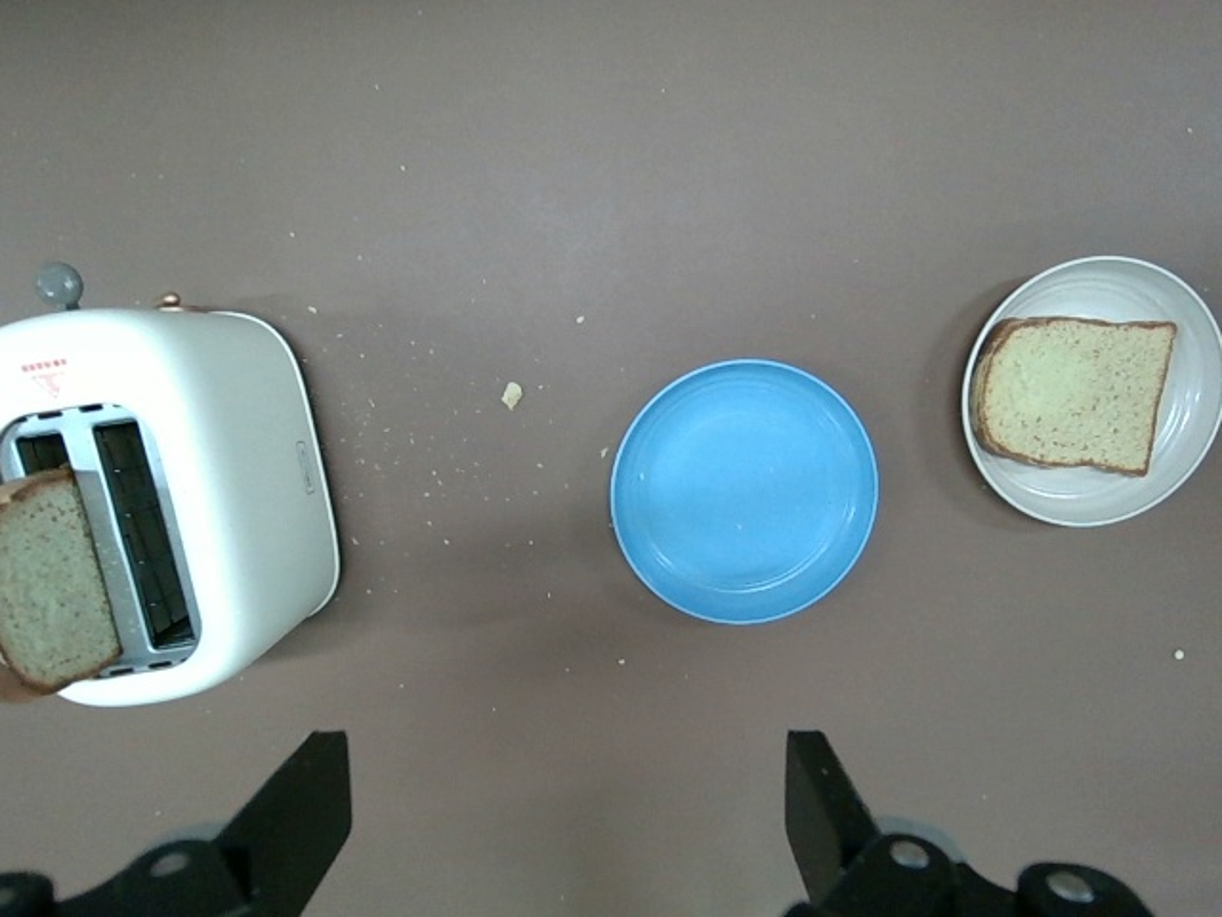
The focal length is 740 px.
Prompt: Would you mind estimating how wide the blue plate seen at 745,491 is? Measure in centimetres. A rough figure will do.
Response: 20 centimetres.

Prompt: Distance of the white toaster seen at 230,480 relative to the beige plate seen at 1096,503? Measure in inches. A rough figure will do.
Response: 24 inches.

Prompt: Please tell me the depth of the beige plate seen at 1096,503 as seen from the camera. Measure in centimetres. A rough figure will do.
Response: 56 centimetres.

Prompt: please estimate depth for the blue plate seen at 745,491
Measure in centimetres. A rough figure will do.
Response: 57 centimetres.

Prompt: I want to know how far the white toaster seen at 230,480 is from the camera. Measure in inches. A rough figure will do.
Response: 16 inches.

